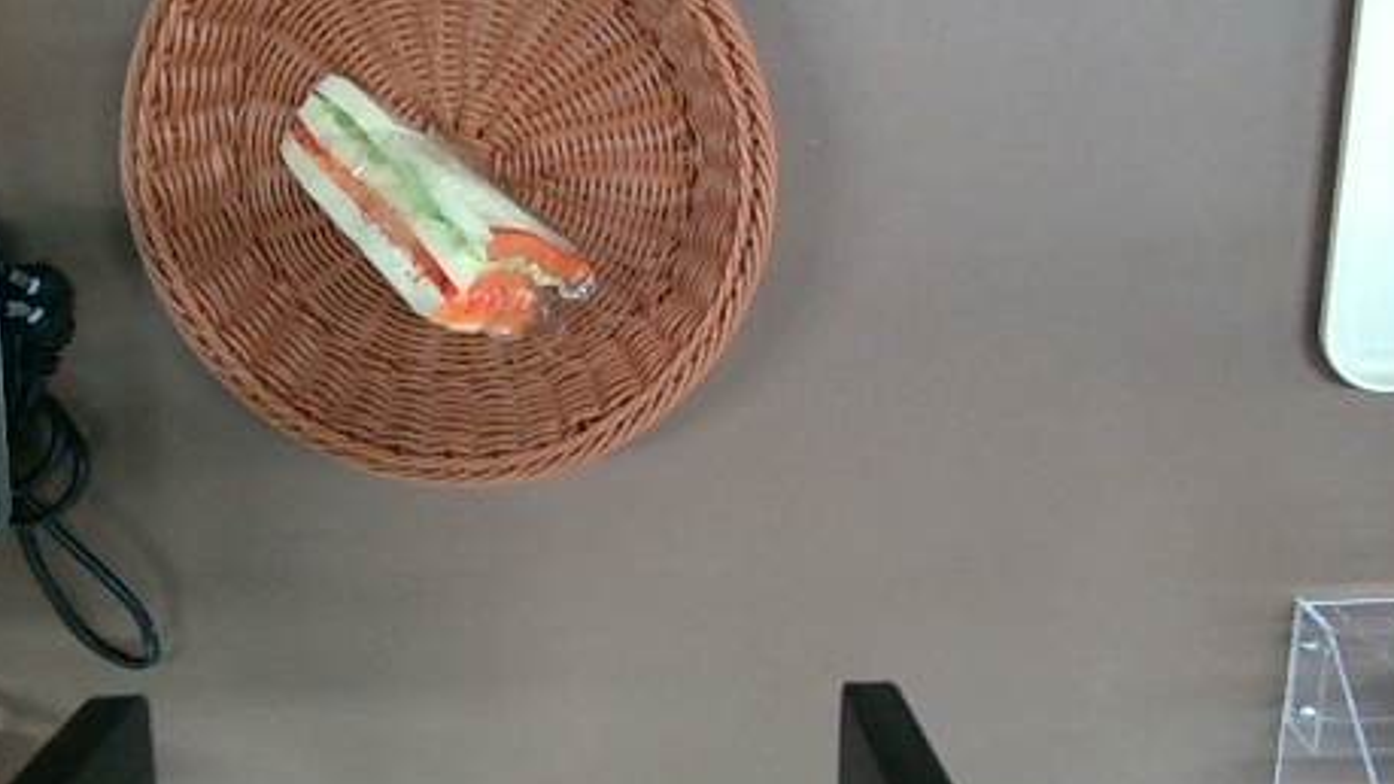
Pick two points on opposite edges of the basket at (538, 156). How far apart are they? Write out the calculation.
Actual size ≈ 29.1 cm
Edges: (123, 156), (775, 156)
Apparent size = 775 - 123 = 652 px
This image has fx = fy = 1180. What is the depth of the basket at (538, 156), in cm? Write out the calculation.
Distance from the camera = focal length × actual size / apparent size = 1180 × 29.1 / 652 = 52.7 cm
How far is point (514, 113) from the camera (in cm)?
54.6
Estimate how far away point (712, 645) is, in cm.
64.3
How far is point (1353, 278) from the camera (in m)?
0.57
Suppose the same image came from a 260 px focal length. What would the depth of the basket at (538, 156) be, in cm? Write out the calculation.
Distance from the camera = focal length × actual size / apparent size = 260 × 29.1 / 652 = 11.6 cm
